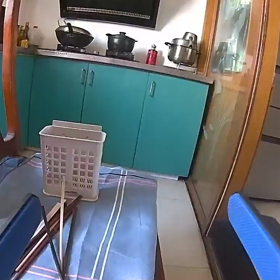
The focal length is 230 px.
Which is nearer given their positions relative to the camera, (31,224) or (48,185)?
(31,224)

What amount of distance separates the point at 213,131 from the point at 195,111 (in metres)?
0.246

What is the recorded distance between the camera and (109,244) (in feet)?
1.244

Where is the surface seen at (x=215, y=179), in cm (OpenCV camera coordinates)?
(40.5, 21.2, 114.6)

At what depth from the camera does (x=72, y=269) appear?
306mm

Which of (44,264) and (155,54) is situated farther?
(155,54)

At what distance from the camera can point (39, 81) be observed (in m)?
1.469

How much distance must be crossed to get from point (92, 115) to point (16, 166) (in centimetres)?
102.8

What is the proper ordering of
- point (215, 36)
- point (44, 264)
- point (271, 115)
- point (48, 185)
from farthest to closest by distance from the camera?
point (215, 36)
point (271, 115)
point (48, 185)
point (44, 264)

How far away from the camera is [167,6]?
1.764 metres

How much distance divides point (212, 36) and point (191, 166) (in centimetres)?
106.2

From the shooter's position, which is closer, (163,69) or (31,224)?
(31,224)

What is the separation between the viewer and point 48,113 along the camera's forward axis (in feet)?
5.049

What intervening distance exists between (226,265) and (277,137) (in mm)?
979

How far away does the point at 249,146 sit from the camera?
1.103m

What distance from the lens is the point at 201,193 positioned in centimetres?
131.4

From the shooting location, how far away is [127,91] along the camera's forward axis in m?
1.492

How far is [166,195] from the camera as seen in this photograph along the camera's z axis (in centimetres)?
146.8

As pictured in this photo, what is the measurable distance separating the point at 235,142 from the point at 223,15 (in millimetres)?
1048

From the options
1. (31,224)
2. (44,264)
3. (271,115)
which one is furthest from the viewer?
(271,115)

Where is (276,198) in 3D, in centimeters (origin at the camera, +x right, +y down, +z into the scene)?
(109.7, 48.1, 151.8)

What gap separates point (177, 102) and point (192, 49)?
0.578 m

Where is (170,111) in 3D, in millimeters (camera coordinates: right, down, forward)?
(210, -194, 1531)
